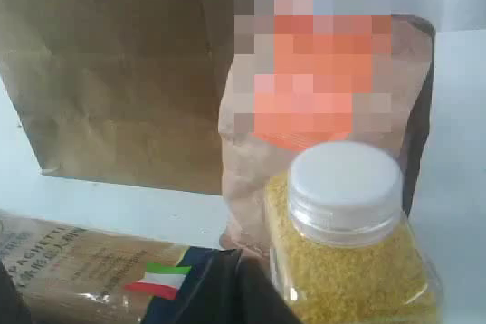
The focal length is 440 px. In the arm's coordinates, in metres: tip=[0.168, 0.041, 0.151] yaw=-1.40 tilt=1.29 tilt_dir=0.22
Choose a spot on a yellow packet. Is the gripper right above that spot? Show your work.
Yellow packet: pixel (351, 272)
Spot straight below the gripper: below the picture
Gap right in the picture ≈ 0.038 m
Gap up in the picture ≈ 0.031 m
Picture right, in the arm's axes = (cos(yaw), sin(yaw)) = (cos(-1.40), sin(-1.40)) = (0.170, -0.985)
Picture up, in the arm's axes = (-sin(yaw), cos(yaw)) = (0.985, 0.170)
Move = gap right × picture right + gap up × picture up = 0.038 × (0.170, -0.985) + 0.031 × (0.985, 0.170) = (0.037, -0.032) m
Target = tip + move = (0.168, 0.041) + (0.037, -0.032) = (0.205, 0.009) m
Length of the move = √(0.037² + (-0.032)²) = 0.049 m
Lined up (within 0.02 m)? 0.049 ≥ 0.02, so no
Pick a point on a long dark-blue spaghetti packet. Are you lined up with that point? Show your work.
Long dark-blue spaghetti packet: pixel (81, 269)
Spot straight below the gripper: below the picture
Gap right in the picture ≈ -0.139 m
Gap up in the picture ≈ 0.158 m
Picture right, in the arm's axes = (cos(yaw), sin(yaw)) = (cos(-1.40), sin(-1.40)) = (0.170, -0.985)
Picture up, in the arm's axes = (-sin(yaw), cos(yaw)) = (0.985, 0.170)
Move = gap right × picture right + gap up × picture up = -0.139 × (0.170, -0.985) + 0.158 × (0.985, 0.170) = (0.132, 0.164) m
Target = tip + move = (0.168, 0.041) + (0.132, 0.164) = (0.300, 0.205) m
Length of the move = √(0.132² + 0.164²) = 0.211 m
Lined up (within 0.02 m)? 0.211 ≥ 0.02, so no
